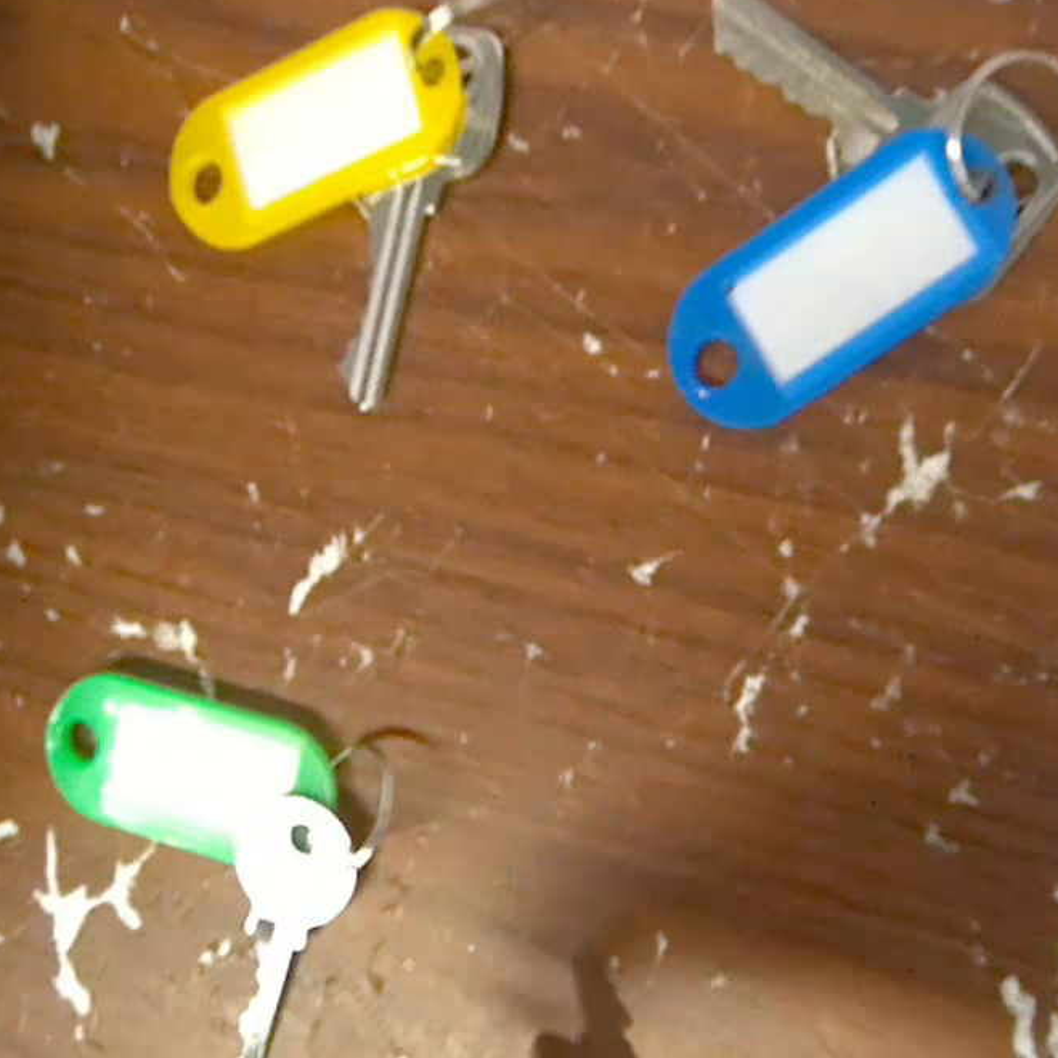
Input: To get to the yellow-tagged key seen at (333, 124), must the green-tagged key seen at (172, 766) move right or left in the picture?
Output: Right.
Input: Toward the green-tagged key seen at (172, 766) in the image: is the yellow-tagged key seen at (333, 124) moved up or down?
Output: Down.
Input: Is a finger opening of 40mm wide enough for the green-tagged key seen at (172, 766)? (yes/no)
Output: Yes.
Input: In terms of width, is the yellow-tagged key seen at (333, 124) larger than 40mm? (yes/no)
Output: No.
